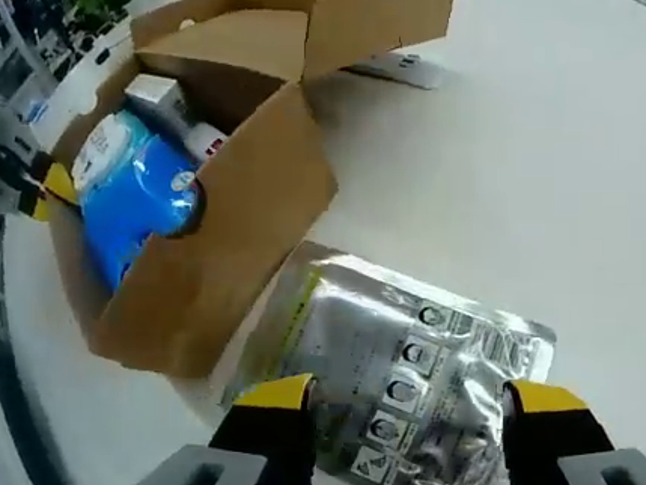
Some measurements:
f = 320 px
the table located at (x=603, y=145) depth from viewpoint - 0.17 metres.
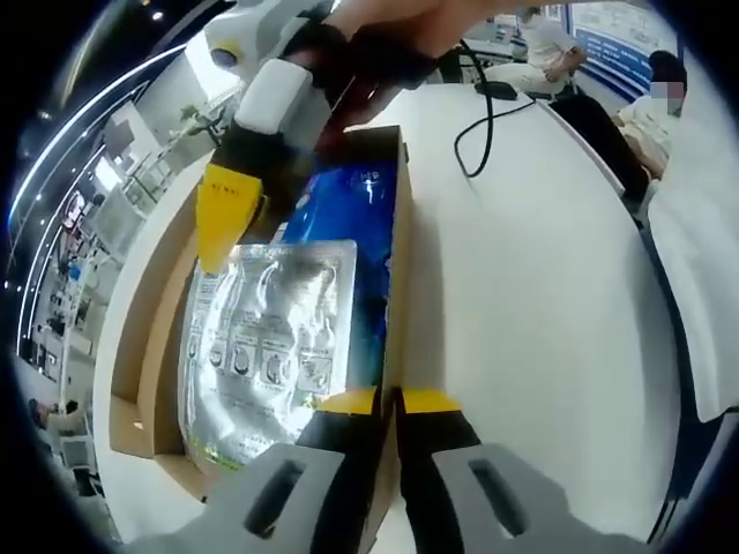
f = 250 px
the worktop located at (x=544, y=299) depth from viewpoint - 0.18 metres.
